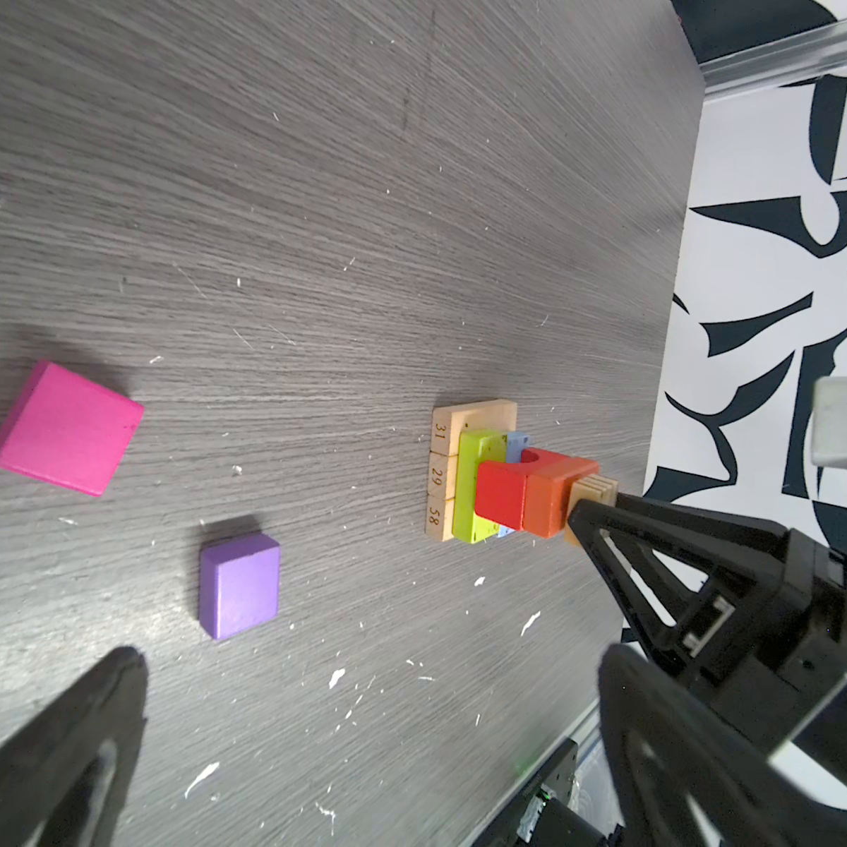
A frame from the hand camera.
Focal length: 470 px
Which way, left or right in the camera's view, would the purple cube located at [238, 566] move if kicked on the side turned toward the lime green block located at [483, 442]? left
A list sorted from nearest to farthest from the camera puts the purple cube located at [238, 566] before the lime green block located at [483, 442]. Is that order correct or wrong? correct
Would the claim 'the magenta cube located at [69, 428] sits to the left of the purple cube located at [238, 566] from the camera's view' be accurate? yes
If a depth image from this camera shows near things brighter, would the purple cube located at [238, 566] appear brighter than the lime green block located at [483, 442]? yes
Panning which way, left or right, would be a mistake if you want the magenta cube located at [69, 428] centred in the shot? right
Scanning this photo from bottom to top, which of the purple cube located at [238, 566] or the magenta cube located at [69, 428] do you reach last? the magenta cube
